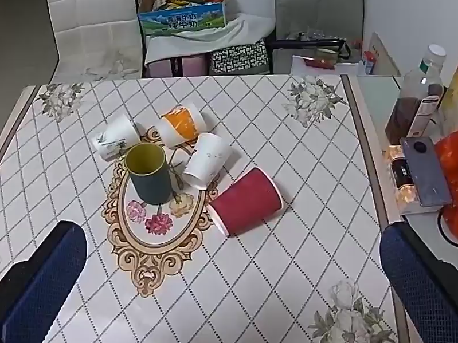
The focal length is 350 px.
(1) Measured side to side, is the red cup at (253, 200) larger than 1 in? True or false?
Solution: True.
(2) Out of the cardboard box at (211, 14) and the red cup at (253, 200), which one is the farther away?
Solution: The cardboard box.
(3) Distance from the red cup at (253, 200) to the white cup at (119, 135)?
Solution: Approximately 30.0 cm.
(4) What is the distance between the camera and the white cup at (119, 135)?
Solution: Approximately 67.8 cm.
